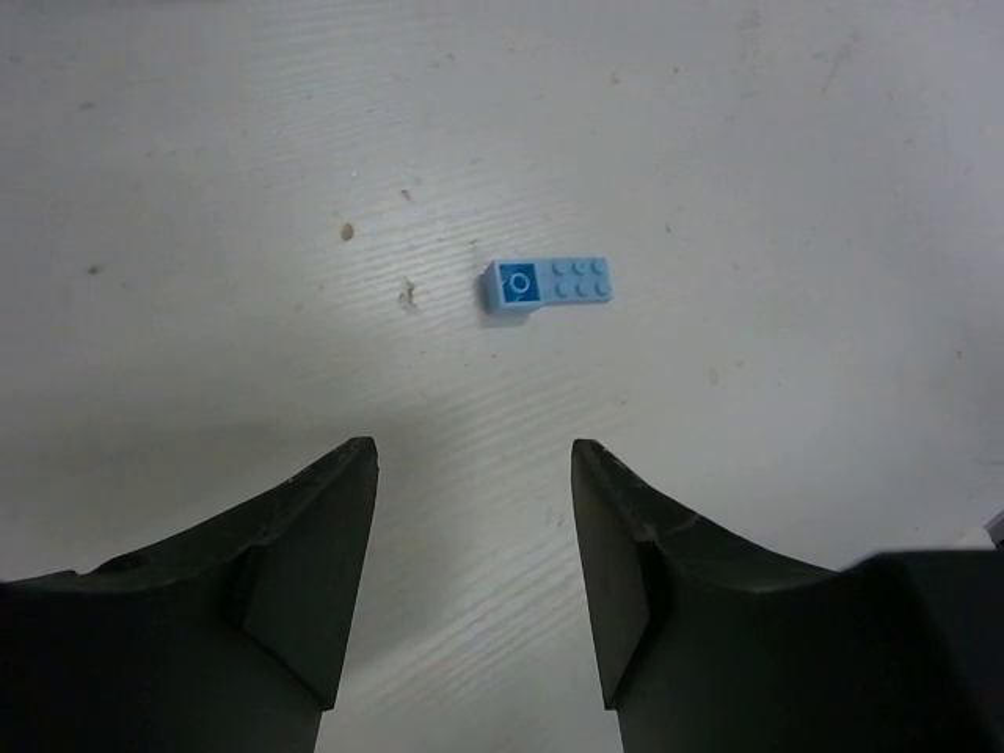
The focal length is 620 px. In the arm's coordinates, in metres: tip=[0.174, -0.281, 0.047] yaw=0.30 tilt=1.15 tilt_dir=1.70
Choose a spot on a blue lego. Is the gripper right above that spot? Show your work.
Blue lego: pixel (521, 286)
Spot straight below the gripper: (435, 468)
Gap right in the picture ≈ 0.025 m
Gap up in the picture ≈ 0.060 m
Picture right, in the arm's axes = (cos(yaw), sin(yaw)) = (cos(0.30), sin(0.30)) = (0.955, 0.296)
Picture up, in the arm's axes = (-sin(yaw), cos(yaw)) = (-0.296, 0.955)
Move = gap right · picture right + gap up · picture up = 0.025 · (0.955, 0.296) + 0.060 · (-0.296, 0.955) = (0.006, 0.065) m
Goal = tip + move = (0.174, -0.281) + (0.006, 0.065) = (0.180, -0.216) m
Length of the move = √(0.006² + 0.065²) = 0.065 m
Lined up (within 0.02 m)? 0.065 ≥ 0.02, so no
